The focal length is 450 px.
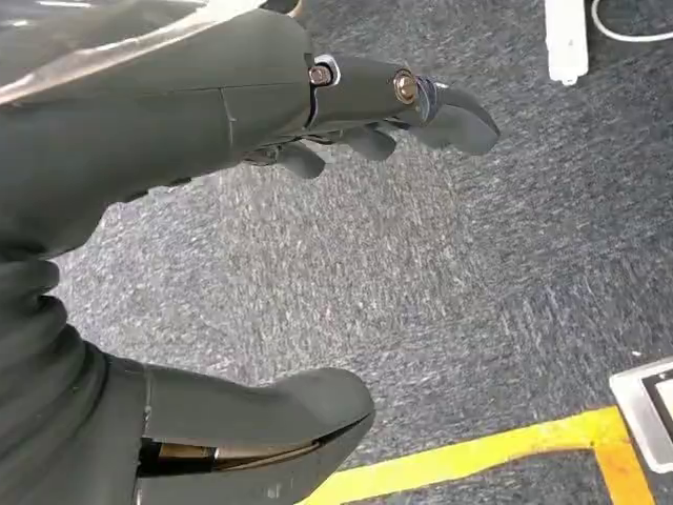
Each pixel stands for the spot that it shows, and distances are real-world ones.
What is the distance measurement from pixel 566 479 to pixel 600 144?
17.94 inches

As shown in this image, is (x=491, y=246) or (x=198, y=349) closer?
(x=491, y=246)

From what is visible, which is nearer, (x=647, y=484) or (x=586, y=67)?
(x=647, y=484)

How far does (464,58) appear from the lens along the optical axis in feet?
2.518

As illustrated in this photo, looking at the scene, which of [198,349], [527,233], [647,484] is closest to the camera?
[647,484]

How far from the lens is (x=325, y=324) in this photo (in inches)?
29.81

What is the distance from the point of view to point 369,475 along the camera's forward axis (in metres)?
0.653

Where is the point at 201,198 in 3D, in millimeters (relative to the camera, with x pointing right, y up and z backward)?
(-285, 115, -980)

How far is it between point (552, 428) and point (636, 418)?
98 mm

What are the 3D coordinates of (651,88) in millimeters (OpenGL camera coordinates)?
(450, 234, -609)

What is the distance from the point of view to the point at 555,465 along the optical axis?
1.775 feet

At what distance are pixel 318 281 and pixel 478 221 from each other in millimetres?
289

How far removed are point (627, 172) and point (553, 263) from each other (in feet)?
0.533

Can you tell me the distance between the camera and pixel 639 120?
60.5 cm

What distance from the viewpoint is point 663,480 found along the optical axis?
0.487m

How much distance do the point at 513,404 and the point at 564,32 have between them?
553mm

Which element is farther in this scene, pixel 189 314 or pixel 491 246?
pixel 189 314

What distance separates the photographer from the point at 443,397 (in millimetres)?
631

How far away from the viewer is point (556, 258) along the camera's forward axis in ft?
1.996

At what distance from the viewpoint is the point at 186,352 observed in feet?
2.930

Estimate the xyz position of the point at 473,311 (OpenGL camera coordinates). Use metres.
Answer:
(0.200, -0.086, -0.643)

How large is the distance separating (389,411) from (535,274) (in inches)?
11.52

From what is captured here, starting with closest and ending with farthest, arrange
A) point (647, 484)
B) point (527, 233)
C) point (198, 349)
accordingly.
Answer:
point (647, 484), point (527, 233), point (198, 349)
